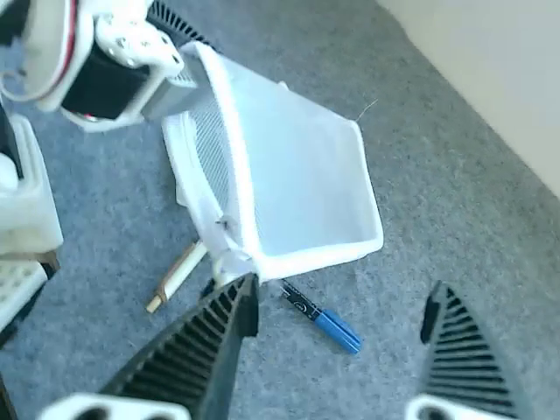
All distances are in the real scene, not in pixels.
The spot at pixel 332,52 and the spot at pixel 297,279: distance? 29.5 cm
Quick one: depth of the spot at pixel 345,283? 33.2 cm
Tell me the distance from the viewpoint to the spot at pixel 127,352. 26.1 cm
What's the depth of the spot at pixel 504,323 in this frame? 35.9 cm
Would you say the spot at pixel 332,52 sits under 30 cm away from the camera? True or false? false
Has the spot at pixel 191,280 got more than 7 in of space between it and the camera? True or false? true
